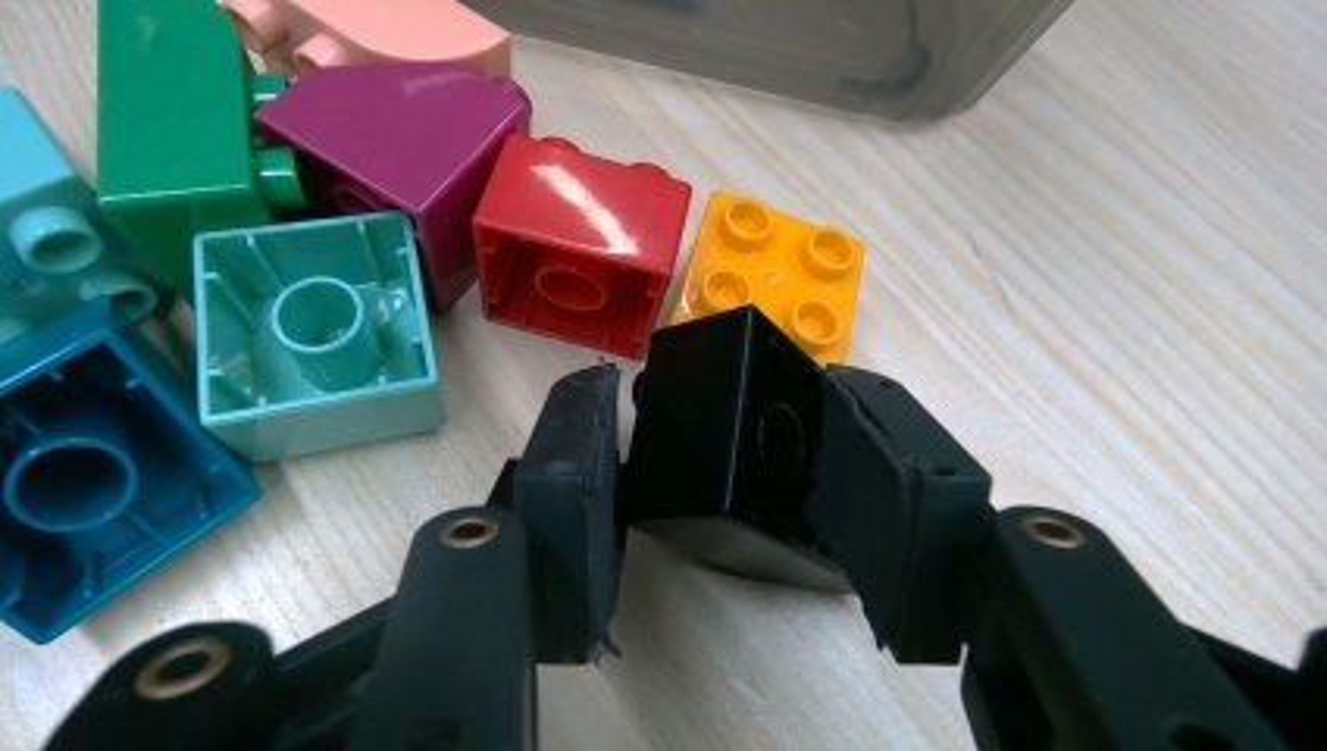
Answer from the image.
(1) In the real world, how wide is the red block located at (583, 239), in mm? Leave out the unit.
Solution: 31
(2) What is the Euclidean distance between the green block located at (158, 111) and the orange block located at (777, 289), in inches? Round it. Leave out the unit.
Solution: 4
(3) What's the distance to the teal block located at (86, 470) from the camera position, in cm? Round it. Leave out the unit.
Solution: 9
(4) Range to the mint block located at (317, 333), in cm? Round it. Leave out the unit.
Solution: 11
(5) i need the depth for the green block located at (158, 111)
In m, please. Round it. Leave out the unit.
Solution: 0.10
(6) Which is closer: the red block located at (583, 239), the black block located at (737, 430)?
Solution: black block
